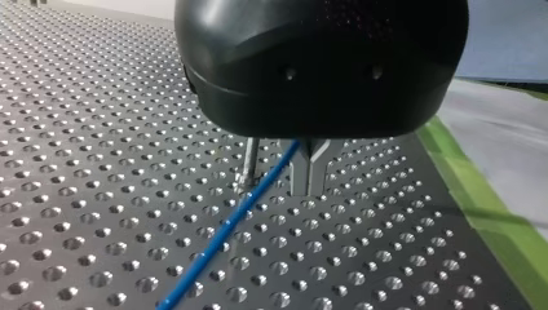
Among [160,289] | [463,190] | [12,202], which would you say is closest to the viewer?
[160,289]

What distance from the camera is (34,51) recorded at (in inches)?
16.18

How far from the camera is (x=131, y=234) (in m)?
0.201

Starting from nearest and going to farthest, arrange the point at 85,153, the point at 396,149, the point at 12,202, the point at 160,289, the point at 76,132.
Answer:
the point at 160,289, the point at 12,202, the point at 85,153, the point at 76,132, the point at 396,149

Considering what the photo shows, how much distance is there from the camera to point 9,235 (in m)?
0.187

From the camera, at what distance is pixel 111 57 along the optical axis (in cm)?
43.5

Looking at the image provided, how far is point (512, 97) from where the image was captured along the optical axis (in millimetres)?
642

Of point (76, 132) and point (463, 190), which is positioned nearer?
point (76, 132)

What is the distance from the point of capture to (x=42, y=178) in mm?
228

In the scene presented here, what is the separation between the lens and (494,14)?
2.962ft

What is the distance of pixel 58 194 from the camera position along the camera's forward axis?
0.219 meters

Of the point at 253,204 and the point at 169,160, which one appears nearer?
the point at 253,204

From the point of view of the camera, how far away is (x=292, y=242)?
0.218 meters

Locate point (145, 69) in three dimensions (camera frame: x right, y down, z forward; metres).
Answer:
(-0.142, -0.105, 0.421)

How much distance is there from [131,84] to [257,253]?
0.814 ft

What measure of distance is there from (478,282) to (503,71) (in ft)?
2.101

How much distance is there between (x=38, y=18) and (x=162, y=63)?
0.216m

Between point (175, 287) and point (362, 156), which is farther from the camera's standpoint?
point (362, 156)

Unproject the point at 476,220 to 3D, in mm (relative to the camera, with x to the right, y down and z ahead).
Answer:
(136, 36, 272)

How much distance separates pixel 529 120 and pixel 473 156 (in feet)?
0.859

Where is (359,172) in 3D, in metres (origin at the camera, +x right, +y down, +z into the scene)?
(0.063, 0.004, 0.302)

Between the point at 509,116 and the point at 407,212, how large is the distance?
379 mm

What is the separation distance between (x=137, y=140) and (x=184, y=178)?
0.196ft
